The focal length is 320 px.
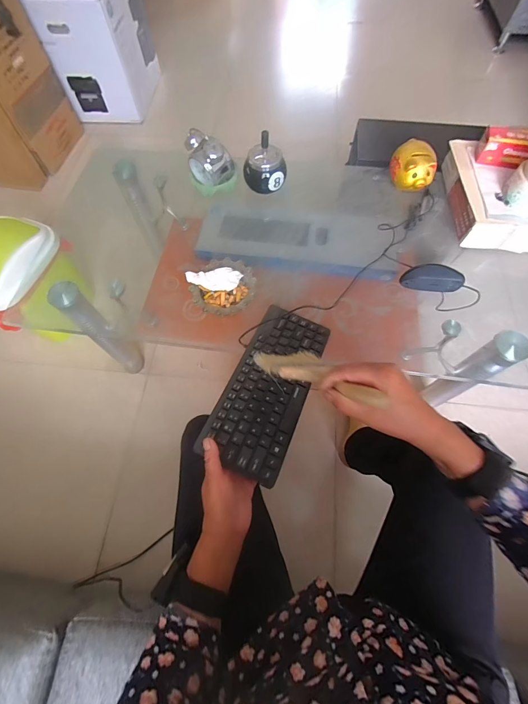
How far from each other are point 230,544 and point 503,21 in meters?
2.930

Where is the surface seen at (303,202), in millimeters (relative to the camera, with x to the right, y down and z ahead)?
(111, -421, 886)

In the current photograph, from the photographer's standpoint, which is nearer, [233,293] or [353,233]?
[233,293]

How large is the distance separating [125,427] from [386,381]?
2.842ft

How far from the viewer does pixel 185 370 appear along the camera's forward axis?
101.7cm

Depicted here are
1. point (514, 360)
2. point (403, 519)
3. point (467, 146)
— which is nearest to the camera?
point (403, 519)

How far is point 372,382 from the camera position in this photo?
343 mm

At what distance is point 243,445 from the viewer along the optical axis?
46.3 cm

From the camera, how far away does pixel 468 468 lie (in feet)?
1.057

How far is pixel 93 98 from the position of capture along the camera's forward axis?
58.00 inches

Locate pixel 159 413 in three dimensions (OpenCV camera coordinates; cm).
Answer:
(-32.1, 18.7, 98.2)

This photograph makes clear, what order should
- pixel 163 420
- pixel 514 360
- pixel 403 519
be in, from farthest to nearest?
pixel 163 420, pixel 514 360, pixel 403 519

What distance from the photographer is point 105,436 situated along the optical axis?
3.203 ft

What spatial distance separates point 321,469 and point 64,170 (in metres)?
1.690

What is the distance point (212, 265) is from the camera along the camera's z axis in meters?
0.646

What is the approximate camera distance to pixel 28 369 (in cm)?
103.4

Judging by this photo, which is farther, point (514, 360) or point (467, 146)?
point (467, 146)

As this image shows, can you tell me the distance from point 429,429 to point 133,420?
87.4 cm

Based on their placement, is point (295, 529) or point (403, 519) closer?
point (403, 519)

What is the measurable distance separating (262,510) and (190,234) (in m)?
0.724

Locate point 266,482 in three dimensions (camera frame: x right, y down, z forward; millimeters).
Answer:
(3, 179, 450)

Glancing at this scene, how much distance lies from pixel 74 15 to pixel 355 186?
1.425 meters

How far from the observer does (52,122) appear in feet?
4.464
